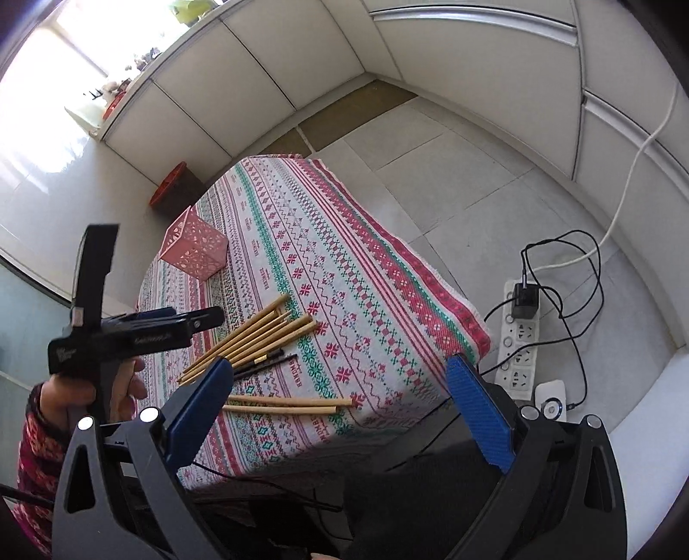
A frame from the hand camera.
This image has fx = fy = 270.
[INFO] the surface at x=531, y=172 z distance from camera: 494mm
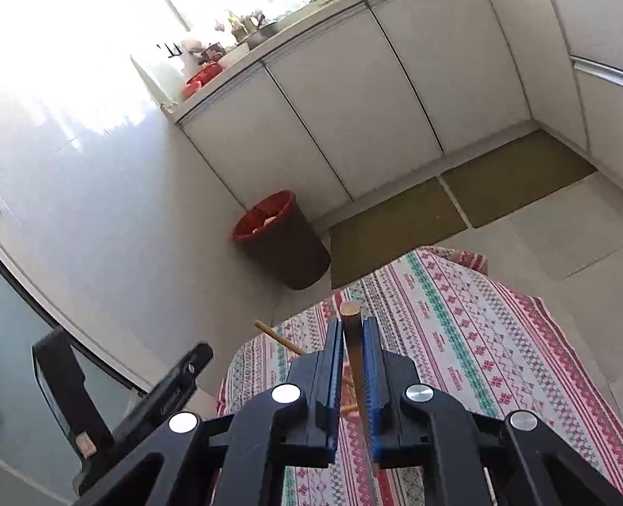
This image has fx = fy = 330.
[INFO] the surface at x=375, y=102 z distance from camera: 1065mm
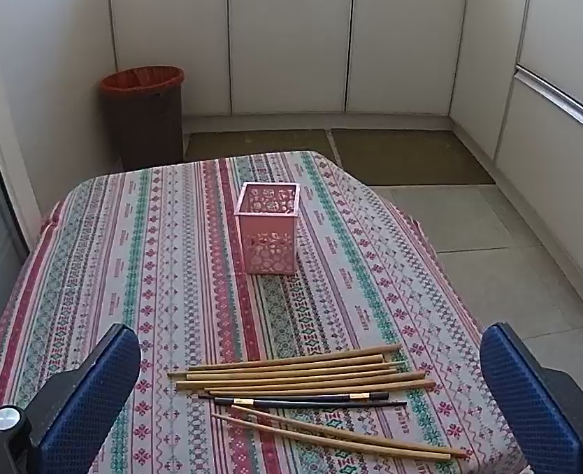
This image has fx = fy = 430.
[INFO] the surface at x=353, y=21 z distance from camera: 1294mm
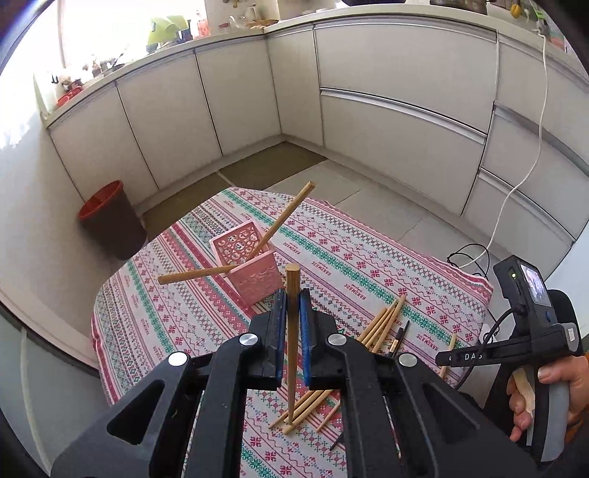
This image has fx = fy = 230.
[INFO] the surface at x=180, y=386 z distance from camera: 55mm
